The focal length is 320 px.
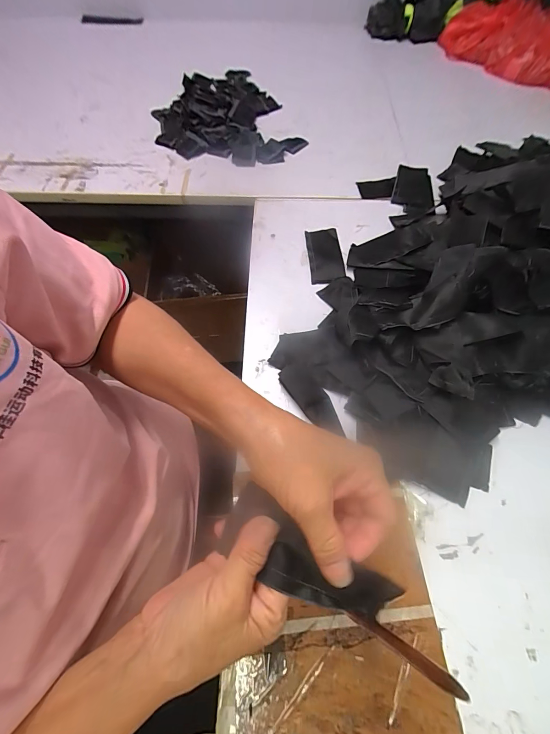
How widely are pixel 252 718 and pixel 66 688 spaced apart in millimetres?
151

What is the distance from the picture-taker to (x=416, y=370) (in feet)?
1.244

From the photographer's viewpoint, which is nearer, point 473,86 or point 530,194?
point 530,194

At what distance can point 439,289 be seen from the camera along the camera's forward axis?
394 millimetres

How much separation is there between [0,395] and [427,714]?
14.91 inches

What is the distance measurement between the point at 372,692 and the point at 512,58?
129.2 centimetres

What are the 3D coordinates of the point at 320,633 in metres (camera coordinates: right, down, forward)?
(0.042, 0.234, 0.272)

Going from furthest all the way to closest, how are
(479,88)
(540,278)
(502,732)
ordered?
(479,88) > (540,278) > (502,732)

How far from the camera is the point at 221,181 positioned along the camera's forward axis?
0.650m

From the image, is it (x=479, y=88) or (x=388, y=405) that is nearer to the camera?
(x=388, y=405)

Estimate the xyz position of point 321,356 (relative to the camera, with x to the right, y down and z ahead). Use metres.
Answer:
(0.062, -0.013, 0.410)

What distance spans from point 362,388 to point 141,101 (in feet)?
3.122

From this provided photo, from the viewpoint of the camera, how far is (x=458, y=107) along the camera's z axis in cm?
80.5

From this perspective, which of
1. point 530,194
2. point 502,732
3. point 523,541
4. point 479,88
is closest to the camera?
point 502,732

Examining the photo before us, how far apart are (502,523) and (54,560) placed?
39.4cm

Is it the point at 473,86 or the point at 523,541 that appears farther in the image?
the point at 473,86

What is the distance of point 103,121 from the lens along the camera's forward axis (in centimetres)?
75.4

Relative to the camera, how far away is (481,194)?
1.689 ft

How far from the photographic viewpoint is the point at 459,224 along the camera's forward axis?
48.5 centimetres

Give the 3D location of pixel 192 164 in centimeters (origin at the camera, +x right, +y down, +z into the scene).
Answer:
(-16.5, -41.2, 67.3)

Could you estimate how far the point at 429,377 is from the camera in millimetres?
374

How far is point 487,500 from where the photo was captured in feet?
1.078
